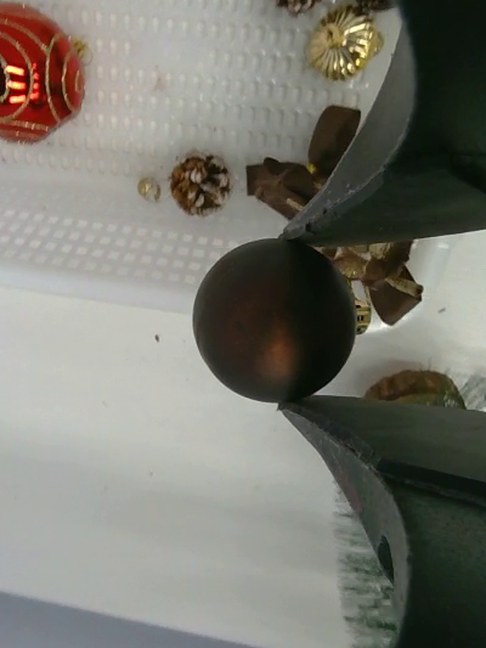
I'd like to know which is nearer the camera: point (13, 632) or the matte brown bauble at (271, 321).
matte brown bauble at (271, 321)
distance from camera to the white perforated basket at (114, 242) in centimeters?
30.8
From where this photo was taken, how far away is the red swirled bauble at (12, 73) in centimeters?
25.3
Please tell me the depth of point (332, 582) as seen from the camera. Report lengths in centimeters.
56.1
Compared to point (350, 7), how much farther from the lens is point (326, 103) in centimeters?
4.5
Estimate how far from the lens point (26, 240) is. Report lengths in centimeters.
30.1
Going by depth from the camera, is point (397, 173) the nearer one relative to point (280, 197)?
yep
